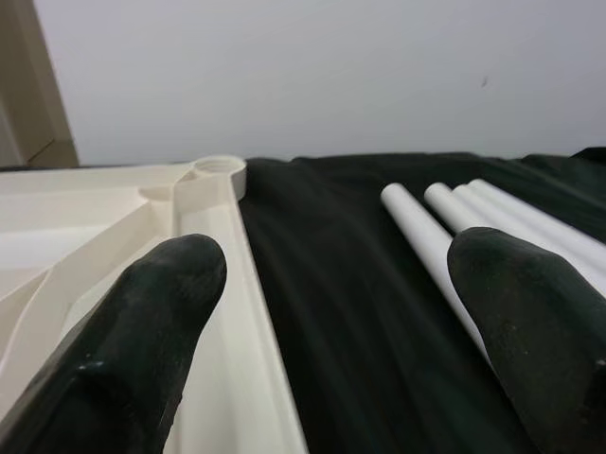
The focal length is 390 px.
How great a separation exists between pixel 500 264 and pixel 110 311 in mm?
74

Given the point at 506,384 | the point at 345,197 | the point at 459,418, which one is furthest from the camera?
the point at 345,197

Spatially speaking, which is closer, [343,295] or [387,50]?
[343,295]

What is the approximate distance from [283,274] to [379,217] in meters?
0.135

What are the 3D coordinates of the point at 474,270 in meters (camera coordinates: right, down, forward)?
(0.039, 0.011, 0.088)

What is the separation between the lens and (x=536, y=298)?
0.068 meters

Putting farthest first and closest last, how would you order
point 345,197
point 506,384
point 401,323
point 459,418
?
point 345,197
point 401,323
point 459,418
point 506,384

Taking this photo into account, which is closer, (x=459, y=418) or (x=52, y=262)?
(x=459, y=418)

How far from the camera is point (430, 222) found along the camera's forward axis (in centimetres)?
35.2

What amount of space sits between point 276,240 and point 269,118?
223 millimetres

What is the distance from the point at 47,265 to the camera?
0.896ft

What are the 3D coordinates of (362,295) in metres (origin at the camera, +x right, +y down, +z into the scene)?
(0.038, 0.049, 0.267)

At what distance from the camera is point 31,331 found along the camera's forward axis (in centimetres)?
20.7

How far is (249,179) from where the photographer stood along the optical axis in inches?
17.53

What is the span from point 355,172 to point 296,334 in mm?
290

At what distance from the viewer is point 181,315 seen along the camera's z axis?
0.073m

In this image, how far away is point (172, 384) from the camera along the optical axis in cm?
7.0

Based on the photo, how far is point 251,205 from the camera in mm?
396

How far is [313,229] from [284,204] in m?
0.056

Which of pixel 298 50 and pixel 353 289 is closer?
pixel 353 289

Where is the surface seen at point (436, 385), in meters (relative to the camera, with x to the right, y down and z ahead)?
(0.069, 0.085, 0.203)

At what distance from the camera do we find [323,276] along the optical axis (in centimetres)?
28.8

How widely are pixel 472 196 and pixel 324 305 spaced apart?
25.3 cm
